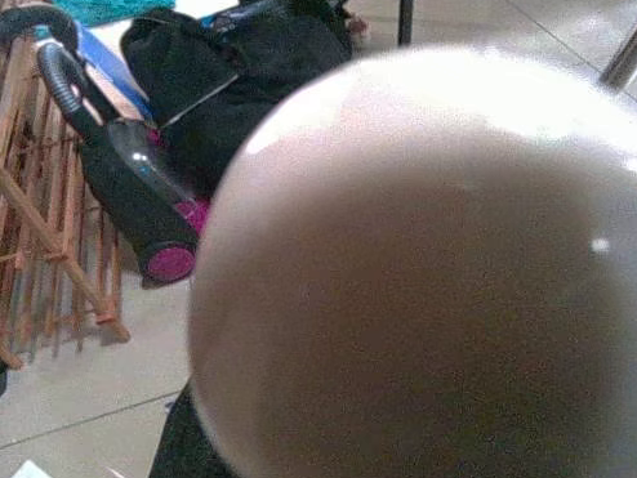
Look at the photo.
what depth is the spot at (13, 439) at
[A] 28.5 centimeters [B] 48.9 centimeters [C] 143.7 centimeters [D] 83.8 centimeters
D
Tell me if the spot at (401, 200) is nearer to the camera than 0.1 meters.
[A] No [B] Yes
B
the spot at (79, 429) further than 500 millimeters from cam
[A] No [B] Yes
B
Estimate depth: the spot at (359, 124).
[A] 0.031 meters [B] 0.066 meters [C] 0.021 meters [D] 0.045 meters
B
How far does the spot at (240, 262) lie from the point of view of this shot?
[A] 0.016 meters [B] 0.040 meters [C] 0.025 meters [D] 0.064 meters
D
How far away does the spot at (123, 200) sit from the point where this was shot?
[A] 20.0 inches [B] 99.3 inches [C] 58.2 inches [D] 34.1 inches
D
